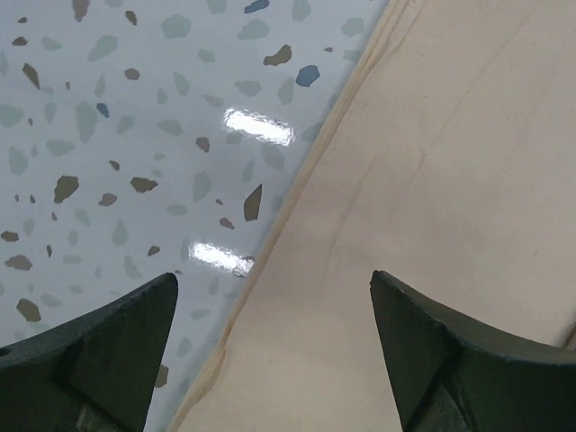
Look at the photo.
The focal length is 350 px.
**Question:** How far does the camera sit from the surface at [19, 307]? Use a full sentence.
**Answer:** Relative to the camera, the surface at [19, 307] sits at a depth of 26.7 cm.

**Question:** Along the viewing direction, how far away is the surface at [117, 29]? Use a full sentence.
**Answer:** The surface at [117, 29] lies at roughly 22.9 cm from the camera.

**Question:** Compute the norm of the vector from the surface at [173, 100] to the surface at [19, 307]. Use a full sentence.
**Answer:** Going straight from the surface at [173, 100] to the surface at [19, 307] covers 20.0 cm.

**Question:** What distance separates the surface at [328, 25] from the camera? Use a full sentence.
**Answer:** In camera coordinates, the surface at [328, 25] has a depth of 21.8 cm.

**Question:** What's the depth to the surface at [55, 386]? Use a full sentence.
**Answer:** The distance from the camera to the surface at [55, 386] is 7.0 cm.

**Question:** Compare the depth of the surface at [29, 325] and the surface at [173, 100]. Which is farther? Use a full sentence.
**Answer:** As for the surface at [29, 325] and the surface at [173, 100], the farther away is the surface at [29, 325].

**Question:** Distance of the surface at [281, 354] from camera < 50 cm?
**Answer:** yep

